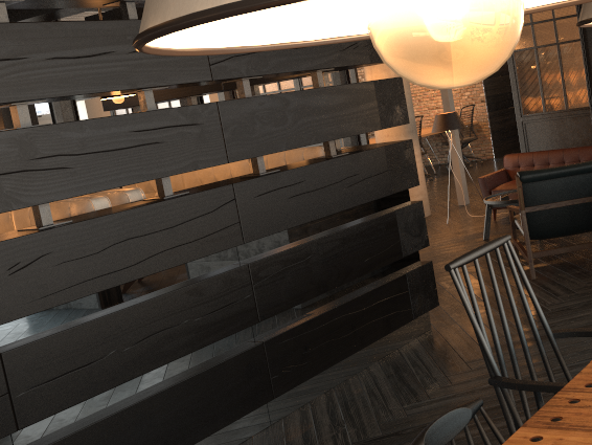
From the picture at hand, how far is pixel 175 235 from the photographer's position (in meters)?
3.97

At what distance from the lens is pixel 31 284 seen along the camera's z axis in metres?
3.49

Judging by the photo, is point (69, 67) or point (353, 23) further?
point (69, 67)

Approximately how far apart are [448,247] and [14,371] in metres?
5.15

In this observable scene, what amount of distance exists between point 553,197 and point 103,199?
3.37 meters

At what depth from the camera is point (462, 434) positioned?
12.3 feet

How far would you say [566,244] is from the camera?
23.3 feet

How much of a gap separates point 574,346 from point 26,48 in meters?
2.98

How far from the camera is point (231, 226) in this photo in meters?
4.21

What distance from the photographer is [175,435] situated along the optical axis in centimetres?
393

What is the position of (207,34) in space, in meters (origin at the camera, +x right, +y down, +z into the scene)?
(-0.06, -0.13, 0.62)

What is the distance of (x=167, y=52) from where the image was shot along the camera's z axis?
22.8 inches

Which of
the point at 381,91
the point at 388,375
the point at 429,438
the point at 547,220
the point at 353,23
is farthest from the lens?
the point at 547,220

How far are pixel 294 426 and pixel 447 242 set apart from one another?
4253 mm

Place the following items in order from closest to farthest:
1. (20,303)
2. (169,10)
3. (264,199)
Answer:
(169,10) < (20,303) < (264,199)

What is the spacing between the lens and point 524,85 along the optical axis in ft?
35.3

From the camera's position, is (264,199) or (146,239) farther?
(264,199)

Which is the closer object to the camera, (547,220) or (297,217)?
(297,217)

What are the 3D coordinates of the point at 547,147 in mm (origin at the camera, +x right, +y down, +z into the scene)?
(3188, -958, 10714)

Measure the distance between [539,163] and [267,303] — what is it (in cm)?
539

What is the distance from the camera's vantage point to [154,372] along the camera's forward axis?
3937mm

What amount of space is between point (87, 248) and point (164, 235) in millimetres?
369

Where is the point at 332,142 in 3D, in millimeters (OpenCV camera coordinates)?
(212, -448, 4948)
